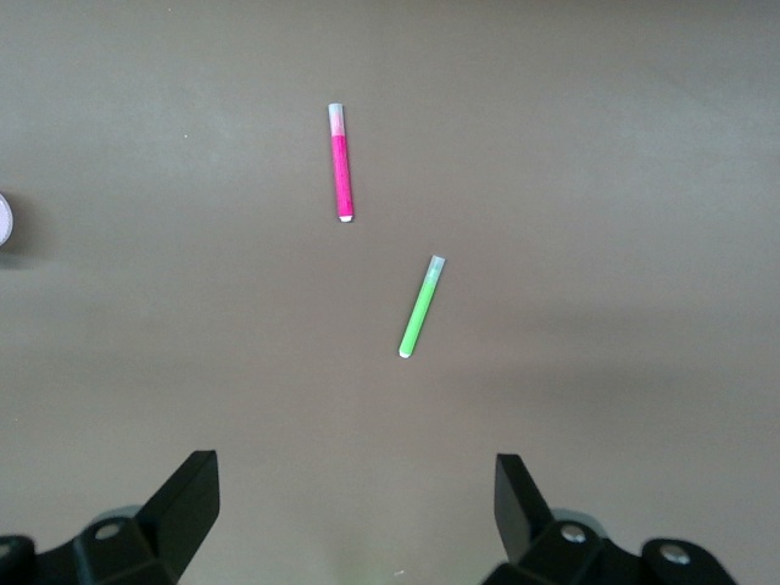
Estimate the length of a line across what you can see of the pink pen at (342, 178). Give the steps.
True size ≈ 13.4 cm
Edge pixels: (336, 103), (346, 221)
Size in the image = √((346 − 336)² + (221 − 103)²) = 118 px
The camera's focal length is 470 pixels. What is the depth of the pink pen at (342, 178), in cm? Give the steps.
Depth = focal length × true size / size in the image = 470 × 13.4 / 118 = 53.4 cm
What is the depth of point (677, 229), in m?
0.563
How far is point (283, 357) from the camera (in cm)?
59.8
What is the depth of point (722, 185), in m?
0.553
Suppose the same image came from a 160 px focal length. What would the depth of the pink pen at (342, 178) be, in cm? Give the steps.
Depth = focal length × true size / size in the image = 160 × 13.4 / 118 = 18.2 cm
